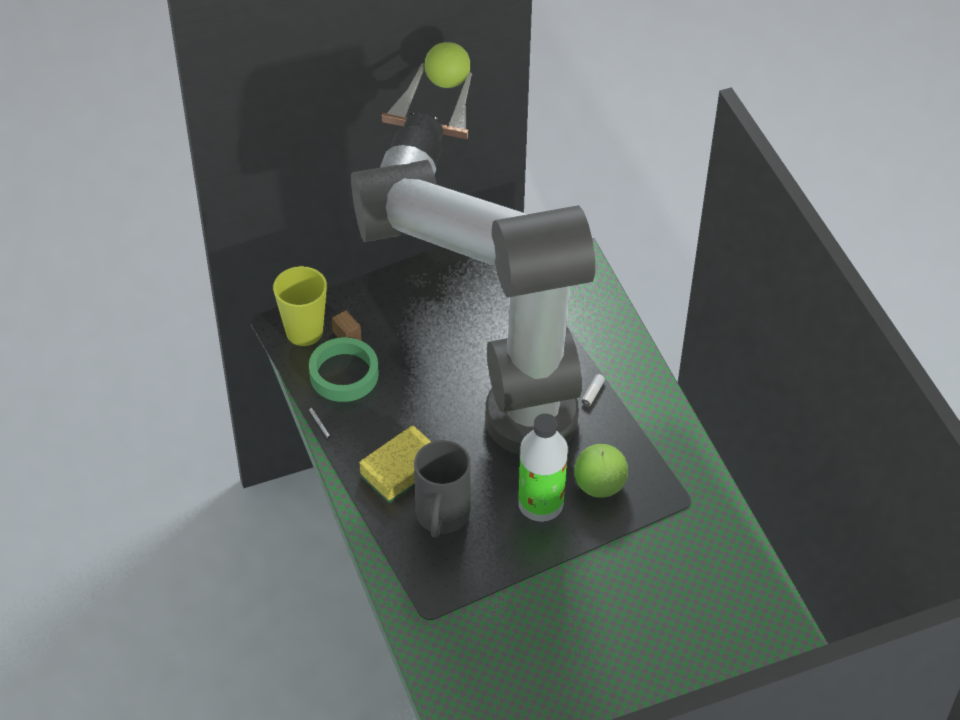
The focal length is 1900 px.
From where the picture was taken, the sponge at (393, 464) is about 2.55m away.
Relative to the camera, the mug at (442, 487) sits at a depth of 2.44m.
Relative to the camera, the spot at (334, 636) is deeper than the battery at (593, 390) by 0.65m.
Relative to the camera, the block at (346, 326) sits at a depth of 2.70m.
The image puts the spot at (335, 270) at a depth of 3.15m.
